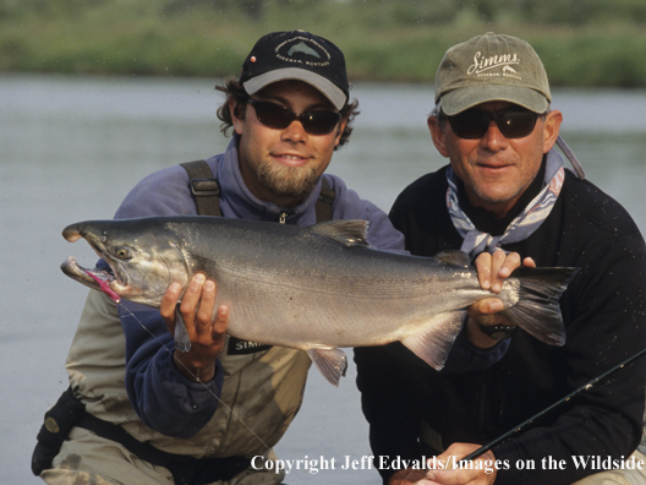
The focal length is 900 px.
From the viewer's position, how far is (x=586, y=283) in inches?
155

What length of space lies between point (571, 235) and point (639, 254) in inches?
11.9

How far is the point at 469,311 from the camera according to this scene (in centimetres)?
364

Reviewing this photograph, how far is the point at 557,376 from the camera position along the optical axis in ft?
13.6

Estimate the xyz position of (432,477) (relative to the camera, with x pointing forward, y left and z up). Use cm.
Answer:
(375, -46, -98)

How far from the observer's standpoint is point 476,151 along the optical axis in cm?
425

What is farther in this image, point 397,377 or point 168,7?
point 168,7

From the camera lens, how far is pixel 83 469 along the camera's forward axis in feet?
13.1

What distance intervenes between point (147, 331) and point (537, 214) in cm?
182

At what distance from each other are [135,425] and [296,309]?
110 centimetres

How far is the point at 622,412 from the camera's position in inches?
151

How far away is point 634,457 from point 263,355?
69.8 inches

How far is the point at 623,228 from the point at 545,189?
39 cm

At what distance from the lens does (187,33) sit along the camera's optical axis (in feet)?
155

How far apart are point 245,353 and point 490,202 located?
134 cm

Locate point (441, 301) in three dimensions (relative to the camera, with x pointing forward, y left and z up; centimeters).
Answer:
(357, -47, -24)

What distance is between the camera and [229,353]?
13.2ft

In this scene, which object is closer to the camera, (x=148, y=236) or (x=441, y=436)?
(x=148, y=236)

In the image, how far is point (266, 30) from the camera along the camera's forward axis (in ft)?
161

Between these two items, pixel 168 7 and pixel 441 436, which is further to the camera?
pixel 168 7

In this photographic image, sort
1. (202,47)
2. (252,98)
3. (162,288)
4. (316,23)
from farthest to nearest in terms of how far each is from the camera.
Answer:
(316,23) > (202,47) > (252,98) > (162,288)

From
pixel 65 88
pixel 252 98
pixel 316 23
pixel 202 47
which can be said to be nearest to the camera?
pixel 252 98

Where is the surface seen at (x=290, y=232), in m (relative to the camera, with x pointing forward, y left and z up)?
(3.53, 0.13, 0.04)
